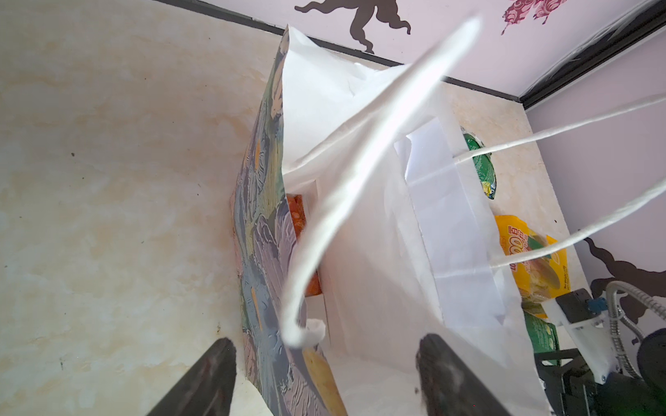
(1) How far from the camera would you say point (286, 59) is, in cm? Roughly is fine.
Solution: 13 centimetres
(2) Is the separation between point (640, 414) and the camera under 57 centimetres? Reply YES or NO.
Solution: YES
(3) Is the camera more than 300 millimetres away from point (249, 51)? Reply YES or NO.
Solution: YES
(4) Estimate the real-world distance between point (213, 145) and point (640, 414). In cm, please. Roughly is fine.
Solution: 57 centimetres
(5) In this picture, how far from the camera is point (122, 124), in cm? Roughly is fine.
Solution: 34 centimetres
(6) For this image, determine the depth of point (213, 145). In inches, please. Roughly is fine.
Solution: 15 inches
